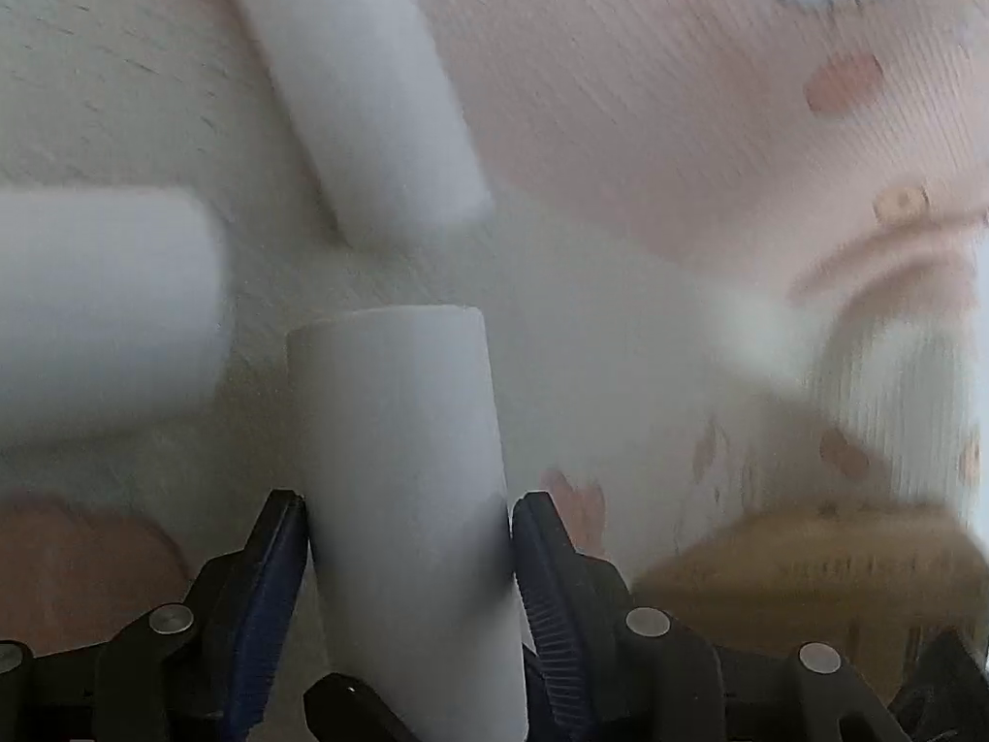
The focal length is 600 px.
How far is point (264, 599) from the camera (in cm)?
8.6
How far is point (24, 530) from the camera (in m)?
0.095
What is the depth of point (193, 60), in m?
0.131
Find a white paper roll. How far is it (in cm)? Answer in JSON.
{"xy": [395, 399], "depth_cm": 10.7}
